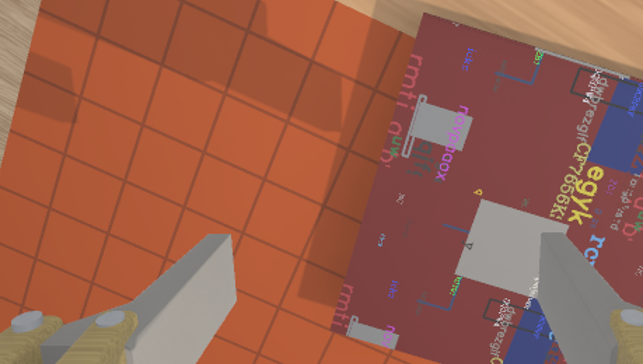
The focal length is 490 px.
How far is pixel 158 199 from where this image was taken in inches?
9.29

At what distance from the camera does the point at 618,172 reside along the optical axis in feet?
0.545

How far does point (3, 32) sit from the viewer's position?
1.245 meters

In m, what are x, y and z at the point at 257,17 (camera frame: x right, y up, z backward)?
(-0.024, 0.066, -0.198)

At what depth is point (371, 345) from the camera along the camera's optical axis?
0.776 ft

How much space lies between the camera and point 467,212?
0.186 m

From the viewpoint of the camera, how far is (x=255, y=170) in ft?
0.723

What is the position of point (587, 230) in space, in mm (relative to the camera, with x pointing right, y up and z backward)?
(103, -19, -176)

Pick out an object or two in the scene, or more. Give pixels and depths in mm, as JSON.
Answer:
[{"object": "book", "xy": [624, 200], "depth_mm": 169}]

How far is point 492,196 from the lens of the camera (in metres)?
0.181

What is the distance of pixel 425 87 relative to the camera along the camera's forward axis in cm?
17.3
